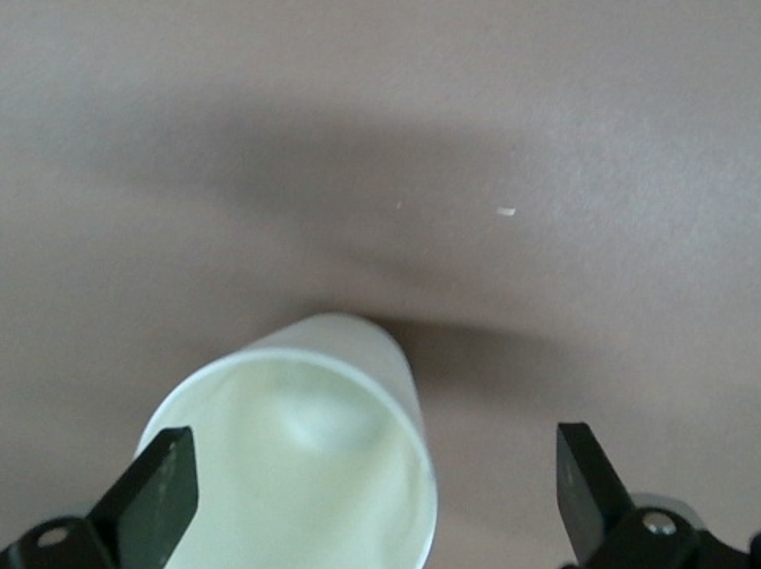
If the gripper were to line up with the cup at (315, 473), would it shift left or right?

left

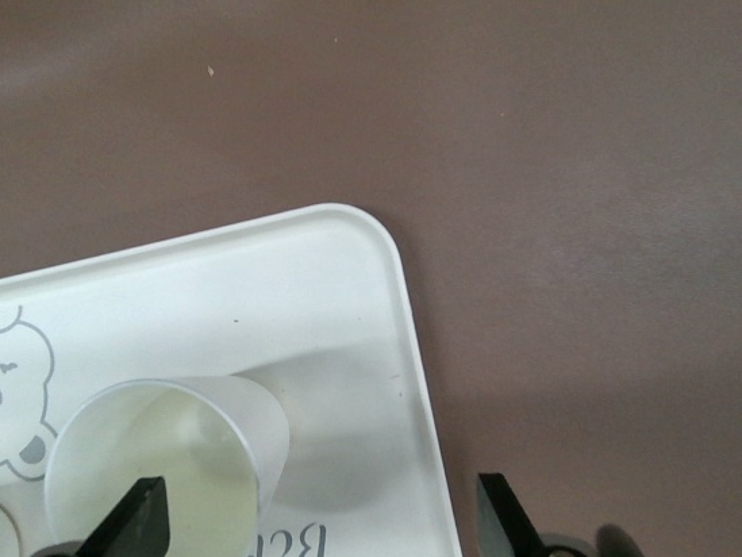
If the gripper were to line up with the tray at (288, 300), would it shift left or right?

left

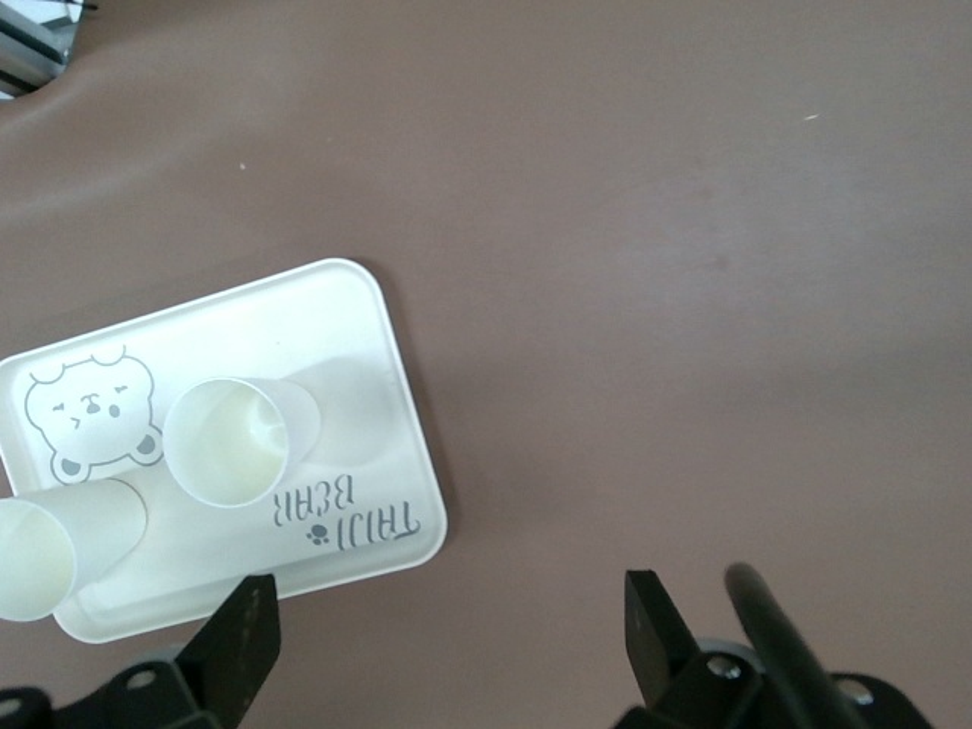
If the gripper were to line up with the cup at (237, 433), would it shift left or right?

left

